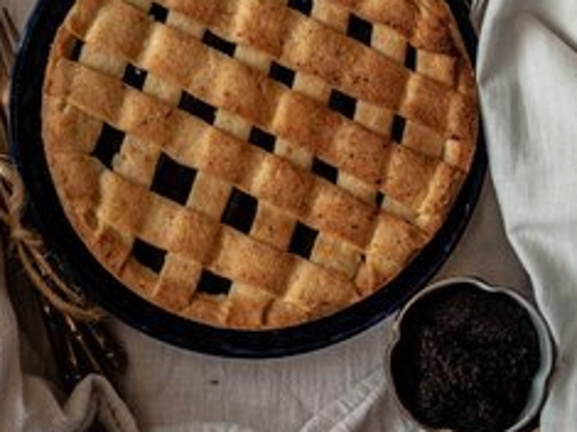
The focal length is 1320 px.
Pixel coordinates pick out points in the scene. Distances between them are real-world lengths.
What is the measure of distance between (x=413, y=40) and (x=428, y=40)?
1 centimetres

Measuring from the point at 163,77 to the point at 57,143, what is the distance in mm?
97

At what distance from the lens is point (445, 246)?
105 centimetres

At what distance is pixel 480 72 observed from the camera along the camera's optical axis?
102 centimetres

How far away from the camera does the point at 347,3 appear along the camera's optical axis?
1.05 m

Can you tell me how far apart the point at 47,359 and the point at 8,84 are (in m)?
0.22

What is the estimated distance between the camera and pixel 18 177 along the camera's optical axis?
0.99 meters

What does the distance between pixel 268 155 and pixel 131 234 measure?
0.12 meters

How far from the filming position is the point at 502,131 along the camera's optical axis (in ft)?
3.34

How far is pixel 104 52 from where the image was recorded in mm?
1006

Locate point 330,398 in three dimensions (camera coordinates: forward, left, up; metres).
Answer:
(1.08, -0.03, -0.15)

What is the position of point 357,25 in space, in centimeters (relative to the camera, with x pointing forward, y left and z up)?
(106, -5, 15)

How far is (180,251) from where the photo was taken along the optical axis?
39.5 inches

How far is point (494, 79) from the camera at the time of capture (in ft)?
3.34

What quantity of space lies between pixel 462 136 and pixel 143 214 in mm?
259

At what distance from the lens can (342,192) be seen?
103cm

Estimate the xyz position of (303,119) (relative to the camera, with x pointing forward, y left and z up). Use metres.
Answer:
(1.03, -0.01, 0.08)

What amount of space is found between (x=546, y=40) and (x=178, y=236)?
1.03ft
